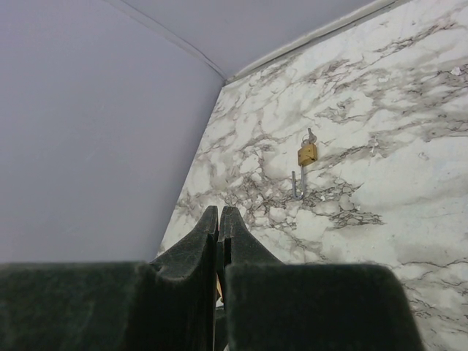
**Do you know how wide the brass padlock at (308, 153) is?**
roughly 0.030 metres

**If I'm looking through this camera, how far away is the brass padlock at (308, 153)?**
roughly 0.428 metres

